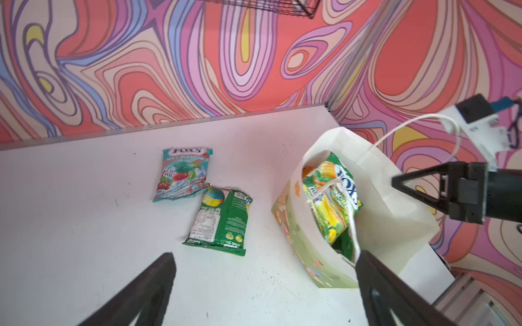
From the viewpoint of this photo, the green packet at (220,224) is 43 centimetres away.
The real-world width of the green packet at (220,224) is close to 12 centimetres.
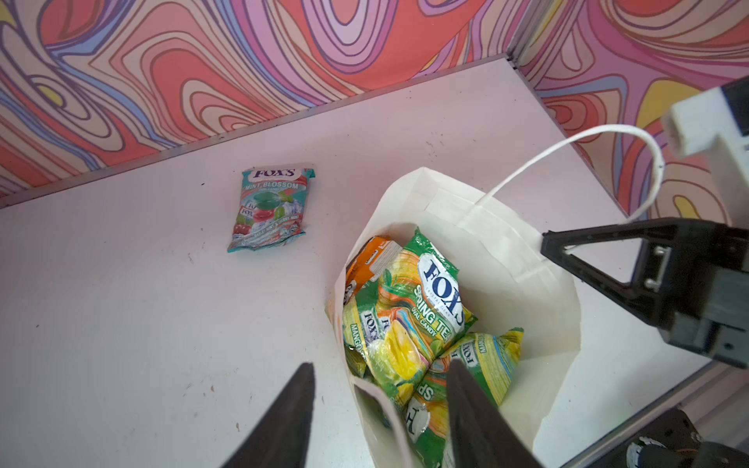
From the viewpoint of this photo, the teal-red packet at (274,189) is 46 centimetres away.
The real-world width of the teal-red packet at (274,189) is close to 11 centimetres.
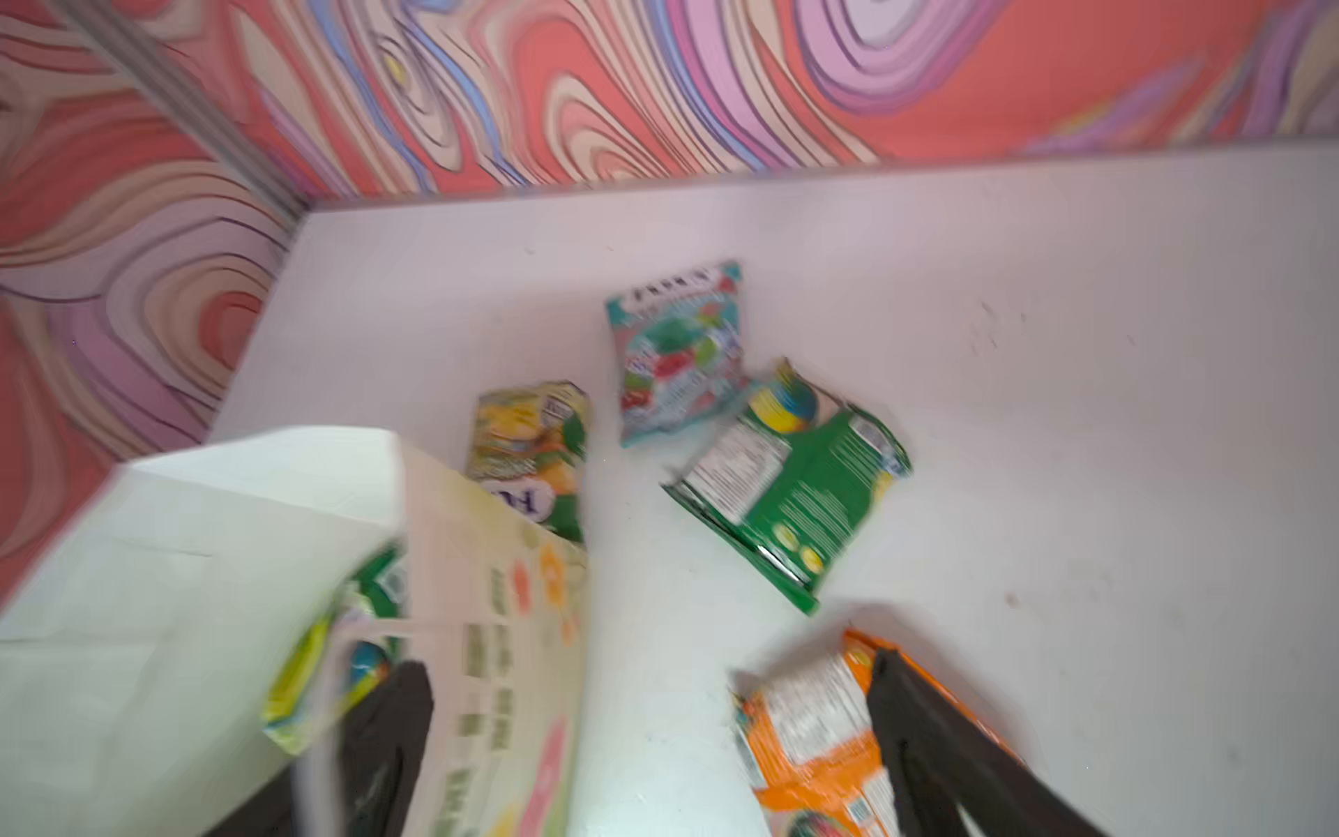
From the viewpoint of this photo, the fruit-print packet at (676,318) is 42 centimetres away.
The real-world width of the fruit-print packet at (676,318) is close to 11 centimetres.
